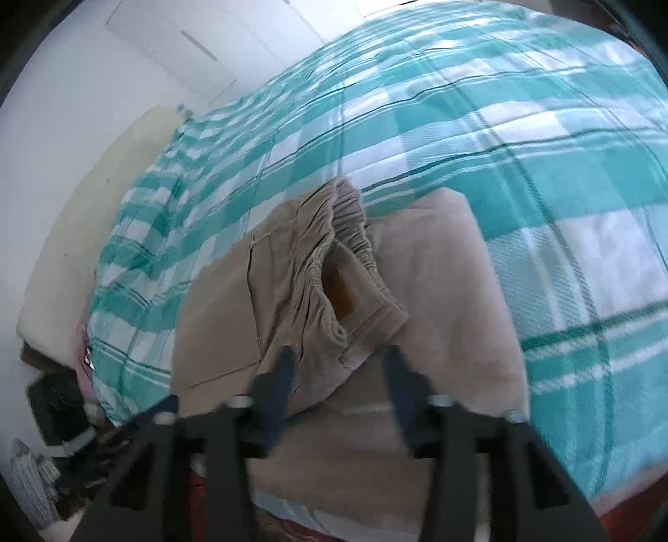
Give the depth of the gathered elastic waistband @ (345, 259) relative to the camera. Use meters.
roughly 0.156 meters
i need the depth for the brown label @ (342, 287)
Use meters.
roughly 0.151 meters
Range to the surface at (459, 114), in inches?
roughly 8.4 inches
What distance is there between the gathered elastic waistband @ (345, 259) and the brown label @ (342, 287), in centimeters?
roughly 1.7 centimeters
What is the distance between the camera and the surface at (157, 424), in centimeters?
roughly 6.0 centimeters
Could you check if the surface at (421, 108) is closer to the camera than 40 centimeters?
yes
